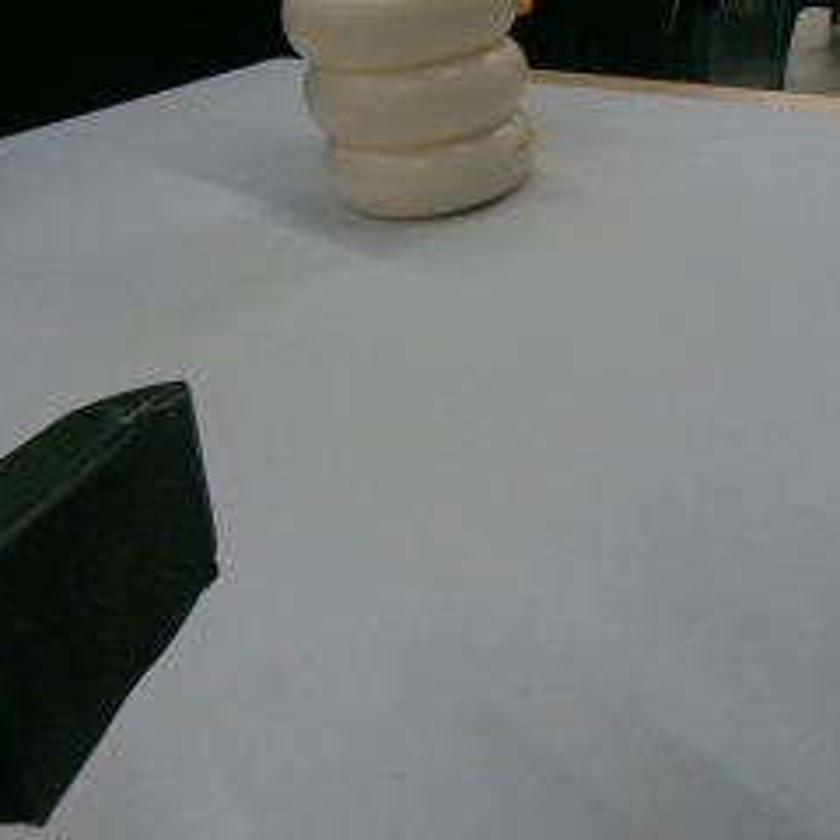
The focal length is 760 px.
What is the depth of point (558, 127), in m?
0.445
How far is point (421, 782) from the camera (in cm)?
13.7
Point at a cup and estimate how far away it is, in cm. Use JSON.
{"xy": [414, 110], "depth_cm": 31.8}
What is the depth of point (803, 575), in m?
0.164
